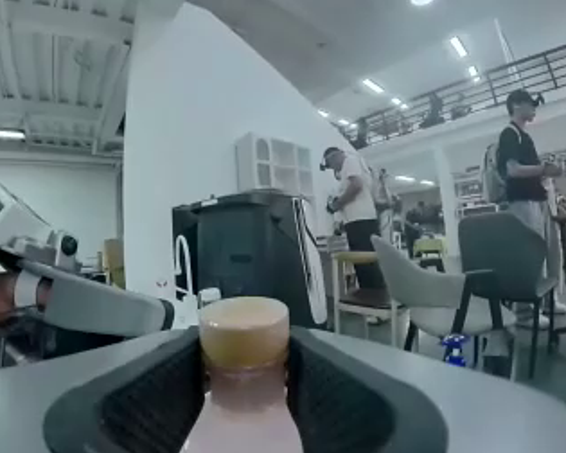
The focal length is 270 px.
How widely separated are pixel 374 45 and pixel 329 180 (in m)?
3.938

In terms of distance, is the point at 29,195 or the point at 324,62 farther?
the point at 324,62

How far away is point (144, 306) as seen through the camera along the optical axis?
152 millimetres

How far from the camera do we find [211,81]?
2.682 metres

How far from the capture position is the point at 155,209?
57.28 inches

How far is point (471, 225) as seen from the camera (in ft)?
3.943

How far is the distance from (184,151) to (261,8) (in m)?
4.414

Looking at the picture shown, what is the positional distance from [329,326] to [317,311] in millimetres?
212

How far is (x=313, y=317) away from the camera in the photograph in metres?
1.577

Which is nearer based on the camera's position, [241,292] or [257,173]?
[241,292]

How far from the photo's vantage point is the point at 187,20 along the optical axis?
2503 millimetres

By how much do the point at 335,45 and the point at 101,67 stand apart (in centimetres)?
540.2

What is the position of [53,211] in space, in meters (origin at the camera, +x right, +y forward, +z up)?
(-3.398, 3.194, 0.151)

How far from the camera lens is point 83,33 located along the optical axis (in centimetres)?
142.2

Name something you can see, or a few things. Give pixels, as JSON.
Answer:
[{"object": "pink bottle", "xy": [243, 452]}]

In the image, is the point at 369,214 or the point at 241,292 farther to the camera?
the point at 369,214

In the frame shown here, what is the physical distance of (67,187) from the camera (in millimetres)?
3353

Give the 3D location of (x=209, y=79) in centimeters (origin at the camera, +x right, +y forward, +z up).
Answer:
(-79.2, 266.3, 162.4)
